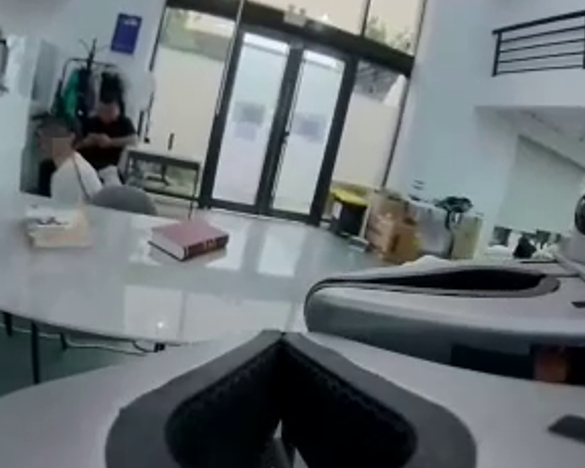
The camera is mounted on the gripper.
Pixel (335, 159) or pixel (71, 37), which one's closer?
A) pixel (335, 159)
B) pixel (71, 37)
B
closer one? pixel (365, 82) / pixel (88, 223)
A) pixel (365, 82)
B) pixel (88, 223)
B
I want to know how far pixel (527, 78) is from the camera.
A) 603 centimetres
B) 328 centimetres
B
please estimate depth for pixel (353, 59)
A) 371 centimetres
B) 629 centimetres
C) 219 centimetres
A
